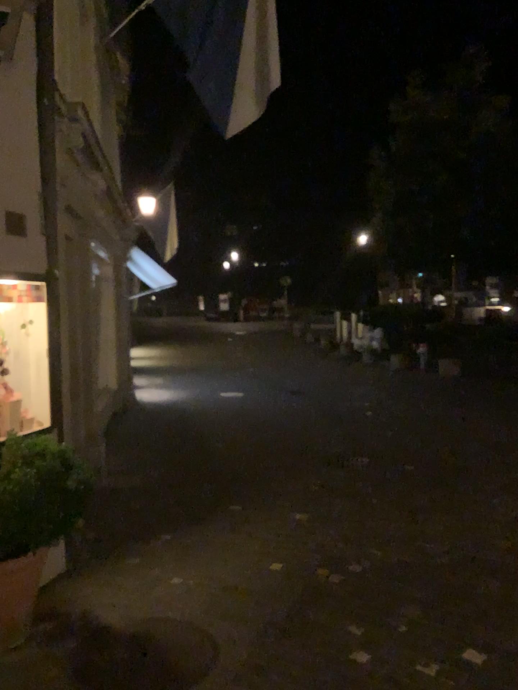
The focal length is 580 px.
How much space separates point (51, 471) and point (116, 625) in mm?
944

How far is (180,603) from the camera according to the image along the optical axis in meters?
3.28

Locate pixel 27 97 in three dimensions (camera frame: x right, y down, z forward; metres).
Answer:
(-1.36, -1.41, 3.42)

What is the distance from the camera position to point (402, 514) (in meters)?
4.68

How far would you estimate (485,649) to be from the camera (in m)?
2.77

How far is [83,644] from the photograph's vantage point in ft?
9.45

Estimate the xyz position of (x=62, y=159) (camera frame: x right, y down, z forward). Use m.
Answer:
(-1.37, -1.25, 4.07)

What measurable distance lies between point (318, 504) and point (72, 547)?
203 cm

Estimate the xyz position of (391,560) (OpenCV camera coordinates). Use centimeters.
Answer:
(87, 146, 381)

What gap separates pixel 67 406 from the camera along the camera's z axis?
4359 millimetres

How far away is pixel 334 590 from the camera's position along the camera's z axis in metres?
3.41

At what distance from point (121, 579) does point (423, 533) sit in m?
2.17

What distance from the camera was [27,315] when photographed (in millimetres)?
3613

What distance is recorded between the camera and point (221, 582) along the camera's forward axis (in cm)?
354

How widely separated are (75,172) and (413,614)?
150 inches

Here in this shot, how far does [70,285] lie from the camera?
4344 millimetres

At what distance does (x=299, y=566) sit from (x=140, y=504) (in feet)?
5.84
